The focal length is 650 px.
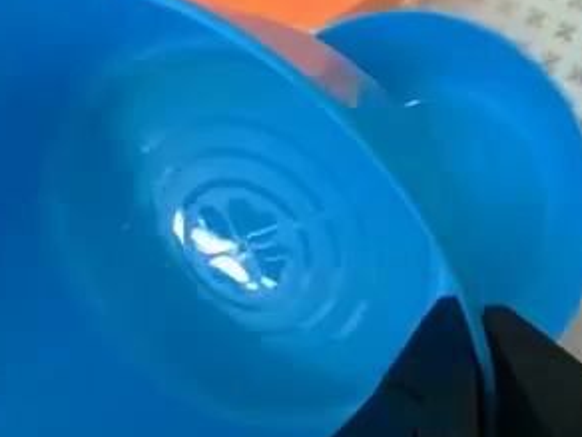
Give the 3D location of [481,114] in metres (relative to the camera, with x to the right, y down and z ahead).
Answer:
(0.062, -0.034, 0.203)

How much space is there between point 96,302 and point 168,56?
0.203 ft

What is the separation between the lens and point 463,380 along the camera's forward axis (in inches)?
2.91

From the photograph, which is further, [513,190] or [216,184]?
[513,190]

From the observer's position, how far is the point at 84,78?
0.452 ft

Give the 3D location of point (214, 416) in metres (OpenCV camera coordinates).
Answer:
(-0.017, 0.046, 0.156)

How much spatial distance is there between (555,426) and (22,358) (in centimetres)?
12.3

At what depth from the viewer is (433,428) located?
63 mm

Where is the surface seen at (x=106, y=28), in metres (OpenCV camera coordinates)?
(-0.032, -0.034, 0.125)

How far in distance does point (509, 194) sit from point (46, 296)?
0.434ft

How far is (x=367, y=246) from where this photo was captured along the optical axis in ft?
0.443

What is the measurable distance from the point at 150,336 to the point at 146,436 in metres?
0.022

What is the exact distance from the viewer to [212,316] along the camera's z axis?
157 mm

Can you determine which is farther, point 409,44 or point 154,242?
point 409,44

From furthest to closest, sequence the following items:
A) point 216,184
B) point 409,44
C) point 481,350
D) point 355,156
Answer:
point 409,44 > point 216,184 > point 355,156 > point 481,350

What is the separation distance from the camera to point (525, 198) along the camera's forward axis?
196 mm

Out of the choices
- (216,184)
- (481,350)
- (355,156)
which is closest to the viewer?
(481,350)

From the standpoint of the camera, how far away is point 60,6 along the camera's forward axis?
0.381ft

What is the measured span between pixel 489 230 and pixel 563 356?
128mm

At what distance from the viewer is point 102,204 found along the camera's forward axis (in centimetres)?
15.6

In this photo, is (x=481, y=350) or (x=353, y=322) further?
(x=353, y=322)

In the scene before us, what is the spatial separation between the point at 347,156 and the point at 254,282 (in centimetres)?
4.0

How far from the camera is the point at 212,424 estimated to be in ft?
0.509
